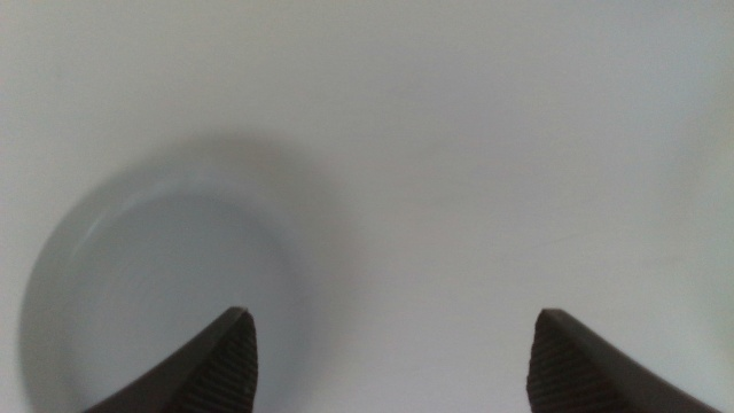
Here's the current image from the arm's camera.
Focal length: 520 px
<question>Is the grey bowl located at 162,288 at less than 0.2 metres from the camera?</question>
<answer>No</answer>
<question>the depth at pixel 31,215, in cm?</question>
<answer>33.6 centimetres</answer>
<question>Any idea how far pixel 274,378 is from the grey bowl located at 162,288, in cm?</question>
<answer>8.6 centimetres</answer>
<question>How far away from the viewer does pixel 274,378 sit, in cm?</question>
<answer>29.0 centimetres</answer>
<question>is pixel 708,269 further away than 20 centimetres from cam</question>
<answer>Yes</answer>
